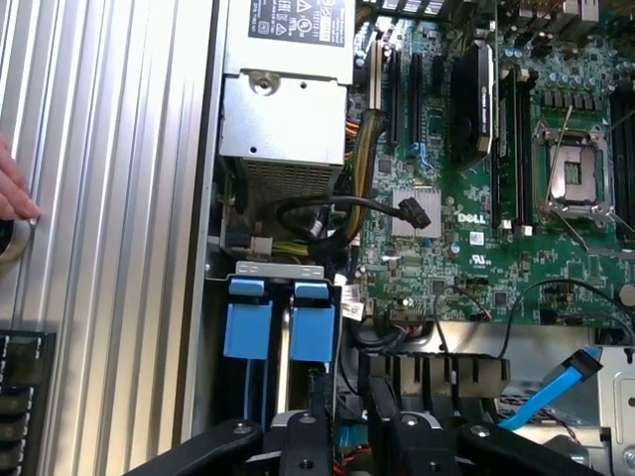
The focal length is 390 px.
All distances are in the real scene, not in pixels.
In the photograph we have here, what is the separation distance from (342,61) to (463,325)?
10.40 inches

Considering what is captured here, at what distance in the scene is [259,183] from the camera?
23.6 cm

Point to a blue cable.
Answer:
[560,391]

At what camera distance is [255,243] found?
0.251m

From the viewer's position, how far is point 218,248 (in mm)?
213

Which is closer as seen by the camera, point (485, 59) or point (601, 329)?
point (485, 59)

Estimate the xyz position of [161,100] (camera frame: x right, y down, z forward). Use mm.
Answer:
(-148, -135, 369)

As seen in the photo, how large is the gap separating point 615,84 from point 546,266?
0.661ft

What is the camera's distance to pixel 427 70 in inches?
14.59

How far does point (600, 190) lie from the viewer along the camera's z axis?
1.218 feet

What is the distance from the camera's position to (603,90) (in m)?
0.384

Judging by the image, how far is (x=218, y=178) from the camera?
20.2 cm

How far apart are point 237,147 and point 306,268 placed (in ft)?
0.229

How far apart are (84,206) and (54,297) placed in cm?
8.3

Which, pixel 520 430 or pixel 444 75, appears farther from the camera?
pixel 444 75

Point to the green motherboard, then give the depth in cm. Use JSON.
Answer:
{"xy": [496, 197], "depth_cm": 35.7}

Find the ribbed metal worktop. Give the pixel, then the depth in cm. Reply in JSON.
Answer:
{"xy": [120, 197], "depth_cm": 35.4}

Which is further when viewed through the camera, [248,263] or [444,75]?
[444,75]

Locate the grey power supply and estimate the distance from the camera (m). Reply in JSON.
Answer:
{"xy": [283, 110], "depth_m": 0.199}

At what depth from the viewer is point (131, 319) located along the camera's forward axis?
0.341 meters

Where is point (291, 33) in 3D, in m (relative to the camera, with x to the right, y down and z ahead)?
(-0.013, -0.109, 0.202)
